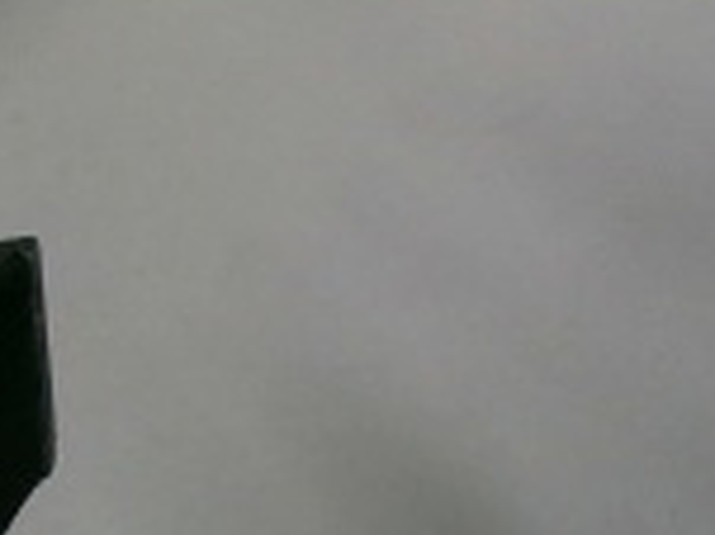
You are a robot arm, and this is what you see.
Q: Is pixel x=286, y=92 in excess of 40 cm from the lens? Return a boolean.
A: False
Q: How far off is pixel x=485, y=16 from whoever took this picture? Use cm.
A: 22.0 cm
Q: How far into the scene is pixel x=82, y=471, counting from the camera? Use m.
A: 0.190 m
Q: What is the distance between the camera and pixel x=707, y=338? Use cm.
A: 16.6 cm
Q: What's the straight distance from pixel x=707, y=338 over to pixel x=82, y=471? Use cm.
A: 11.1 cm
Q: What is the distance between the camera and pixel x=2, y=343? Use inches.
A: 3.4 in
